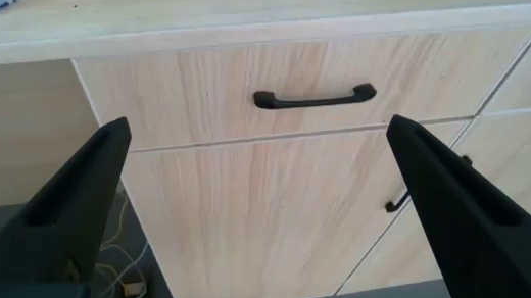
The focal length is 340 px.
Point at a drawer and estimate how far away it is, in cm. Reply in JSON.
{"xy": [182, 93], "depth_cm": 32.9}
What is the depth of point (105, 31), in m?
0.271
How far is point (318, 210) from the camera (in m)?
0.535
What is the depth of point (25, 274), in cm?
6.1
